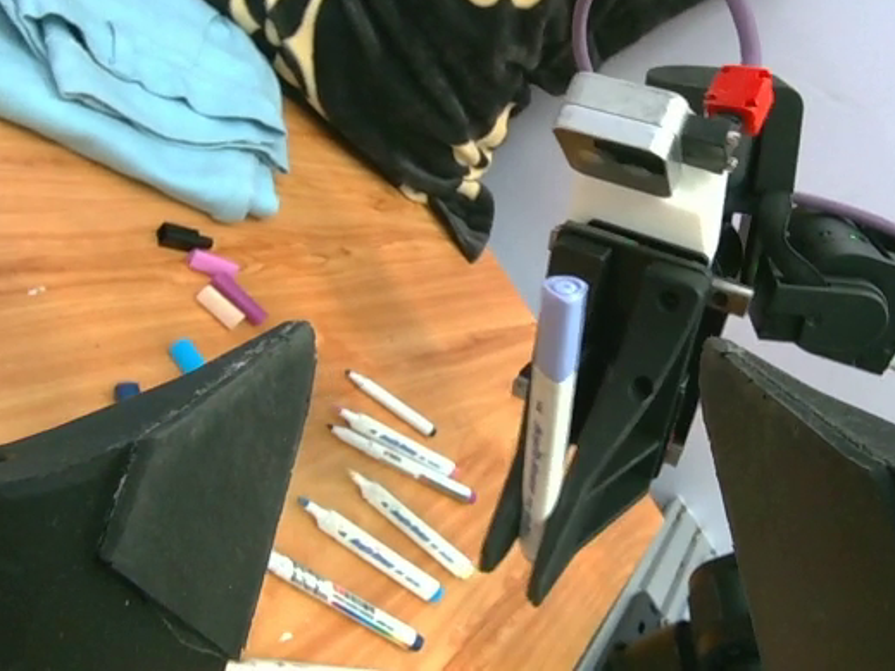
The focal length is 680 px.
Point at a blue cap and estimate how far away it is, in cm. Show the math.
Pixel: (559, 326)
Edges: (537, 324), (581, 330)
Apparent span = √((581 - 537)² + (330 - 324)²) = 44 px
Physical span ≈ 1.3 cm
Distance = focal length · physical span / apparent span = 680 · 1.3 / 44 = 20.1 cm
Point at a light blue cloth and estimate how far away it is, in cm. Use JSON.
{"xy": [73, 40], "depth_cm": 41.2}
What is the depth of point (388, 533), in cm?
42.7
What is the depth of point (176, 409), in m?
0.09
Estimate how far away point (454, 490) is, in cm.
49.0
